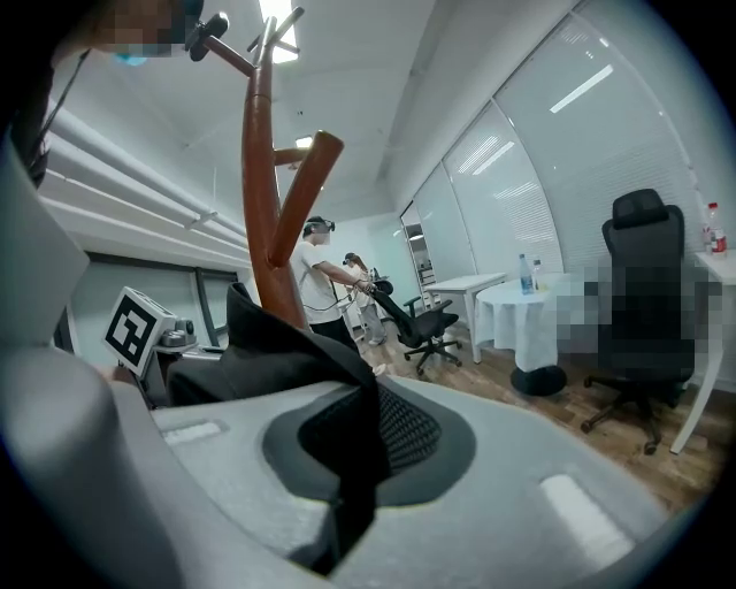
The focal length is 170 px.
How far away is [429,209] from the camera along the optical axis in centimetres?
273.0

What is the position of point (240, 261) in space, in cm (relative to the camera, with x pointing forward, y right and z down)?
(254.7, -220.9, -49.4)

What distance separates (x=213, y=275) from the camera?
2127mm

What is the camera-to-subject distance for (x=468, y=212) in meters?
1.908

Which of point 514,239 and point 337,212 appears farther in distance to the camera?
point 337,212

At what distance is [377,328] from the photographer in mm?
2907

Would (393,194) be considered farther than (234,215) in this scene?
Yes

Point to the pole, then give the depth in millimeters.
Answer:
[262, 197], 123 millimeters

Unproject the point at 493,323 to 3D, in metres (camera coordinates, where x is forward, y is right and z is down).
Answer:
(0.918, 0.745, 0.201)

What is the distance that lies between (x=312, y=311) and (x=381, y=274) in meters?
2.900

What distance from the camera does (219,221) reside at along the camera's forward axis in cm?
141.0

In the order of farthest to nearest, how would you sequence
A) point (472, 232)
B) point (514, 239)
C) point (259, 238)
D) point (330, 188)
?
point (330, 188)
point (472, 232)
point (514, 239)
point (259, 238)

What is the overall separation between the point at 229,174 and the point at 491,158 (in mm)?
3695

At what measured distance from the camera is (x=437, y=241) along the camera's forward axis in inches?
109.73

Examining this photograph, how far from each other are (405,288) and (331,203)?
276.4 centimetres

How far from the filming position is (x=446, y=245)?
2.572m

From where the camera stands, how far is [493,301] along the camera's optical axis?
89.6cm

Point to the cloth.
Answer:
(277, 346)

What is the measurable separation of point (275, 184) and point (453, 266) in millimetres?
2794
